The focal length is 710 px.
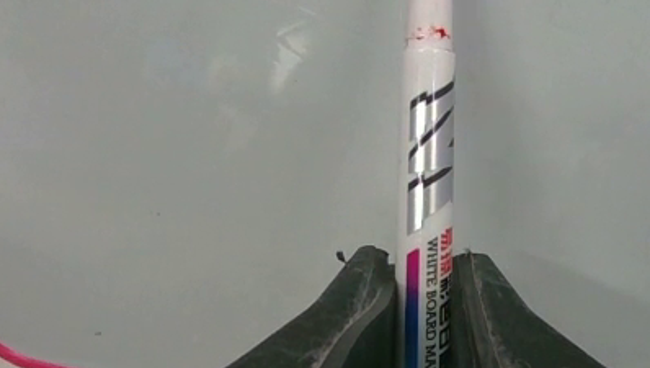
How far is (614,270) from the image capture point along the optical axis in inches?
6.62

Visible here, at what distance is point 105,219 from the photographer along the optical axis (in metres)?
0.216

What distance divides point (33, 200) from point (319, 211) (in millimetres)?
88

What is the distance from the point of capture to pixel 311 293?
0.206 meters

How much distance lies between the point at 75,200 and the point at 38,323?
6.0 cm

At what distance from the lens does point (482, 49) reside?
0.152 meters

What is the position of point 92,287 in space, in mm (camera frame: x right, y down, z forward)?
(-71, 32, 234)

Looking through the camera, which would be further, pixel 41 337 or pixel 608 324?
pixel 41 337

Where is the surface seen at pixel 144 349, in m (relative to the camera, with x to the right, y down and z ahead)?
(-0.057, 0.054, 0.242)

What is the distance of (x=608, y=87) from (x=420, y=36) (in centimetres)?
5.2

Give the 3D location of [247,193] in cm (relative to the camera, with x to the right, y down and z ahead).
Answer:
(-2.0, 0.3, 19.4)

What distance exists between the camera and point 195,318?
0.742 ft

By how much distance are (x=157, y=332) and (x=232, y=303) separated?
33 millimetres

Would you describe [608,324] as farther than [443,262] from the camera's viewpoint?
Yes

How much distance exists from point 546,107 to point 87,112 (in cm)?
11.9

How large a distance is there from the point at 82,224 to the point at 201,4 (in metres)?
0.085

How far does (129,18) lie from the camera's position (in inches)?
6.98

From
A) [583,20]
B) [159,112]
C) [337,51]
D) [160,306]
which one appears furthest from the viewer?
[160,306]

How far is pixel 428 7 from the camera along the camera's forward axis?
0.122m

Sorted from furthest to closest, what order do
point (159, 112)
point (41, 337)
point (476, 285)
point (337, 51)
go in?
point (41, 337) → point (159, 112) → point (337, 51) → point (476, 285)

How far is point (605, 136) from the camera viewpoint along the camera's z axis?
152mm

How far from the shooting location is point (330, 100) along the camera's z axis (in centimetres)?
17.1
